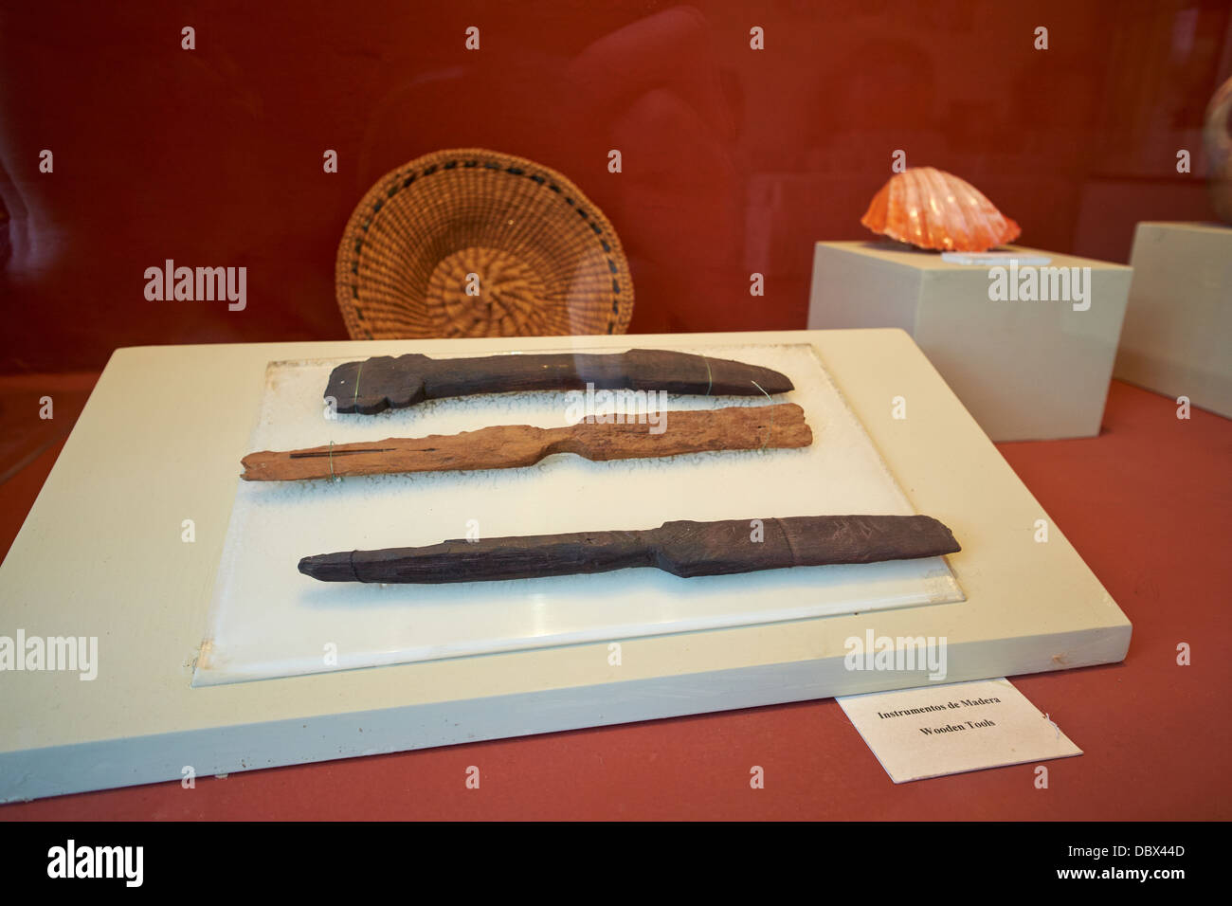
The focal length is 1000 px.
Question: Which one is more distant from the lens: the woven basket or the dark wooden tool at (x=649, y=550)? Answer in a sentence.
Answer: That's the woven basket.

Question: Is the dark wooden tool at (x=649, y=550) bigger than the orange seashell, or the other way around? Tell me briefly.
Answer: Looks like the dark wooden tool.

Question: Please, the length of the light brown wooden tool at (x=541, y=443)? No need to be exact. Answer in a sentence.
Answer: It comes to about 338 millimeters.

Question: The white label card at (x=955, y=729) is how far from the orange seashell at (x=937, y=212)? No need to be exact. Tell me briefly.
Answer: Looks like 524 millimeters.

